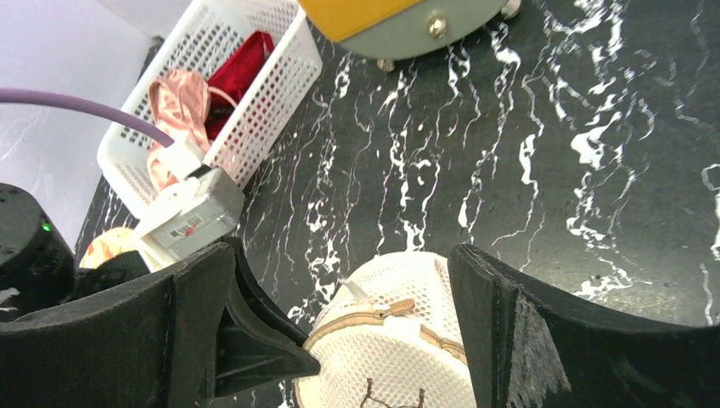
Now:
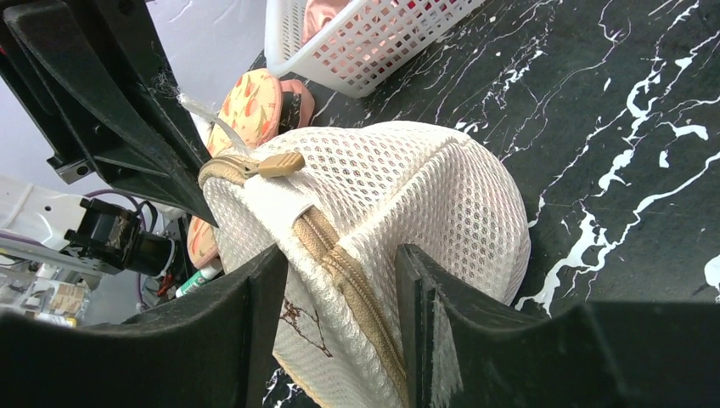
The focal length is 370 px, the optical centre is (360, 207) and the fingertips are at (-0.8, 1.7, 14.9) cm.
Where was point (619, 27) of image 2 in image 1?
[367, 123]
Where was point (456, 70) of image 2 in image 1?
[289, 173]
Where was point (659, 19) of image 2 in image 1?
[383, 115]
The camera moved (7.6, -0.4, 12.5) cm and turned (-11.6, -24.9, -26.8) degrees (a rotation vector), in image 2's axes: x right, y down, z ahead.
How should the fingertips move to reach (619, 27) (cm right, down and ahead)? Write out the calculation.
In image 1: (367, 123)
Lens distortion: small
With the camera's turn undone = (367, 123) rotated by (11.6, 24.9, 26.8) degrees = (610, 81)
Parallax in y = 81 - 27 = 54 px
Pixels from centre = 81 - 207 = -126 px
Depth = (focal length * move down - pixels from centre * move ahead) / parallax = (370 * (-0.4) - (-126) * 12.5) / 54 = (-148 - (-1575)) / 54 = 1427 / 54 = 26.4 cm
Right of the camera ~ 18.8 cm
Down from the camera ~ -13.1 cm
From the fingertips = (right, down, depth) - fingertips = (18.8, -13.1, 26.4) - (-0.8, 1.7, 14.9) = (19.6, -14.8, 11.5) cm
Would the fingertips close on that exact spot? no
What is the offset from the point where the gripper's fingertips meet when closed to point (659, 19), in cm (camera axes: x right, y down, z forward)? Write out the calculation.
In image 1: (383, 115)
Lens distortion: small
With the camera's turn undone = (383, 115) rotated by (11.6, 24.9, 26.8) degrees = (637, 78)
Parallax in y = 78 - 19 = 59 px
Pixels from centre = 78 - 207 = -129 px
Depth = (focal length * move down - pixels from centre * move ahead) / parallax = (370 * (-0.4) - (-129) * 12.5) / 59 = (-148 - (-1612.5)) / 59 = 1464.5 / 59 = 24.8 cm
Right of the camera ~ 20.4 cm
Down from the camera ~ -12.8 cm
From the fingertips = (right, down, depth) - fingertips = (20.4, -12.8, 24.8) - (-0.8, 1.7, 14.9) = (21.2, -14.5, 9.9) cm
Would the fingertips close on that exact spot? no
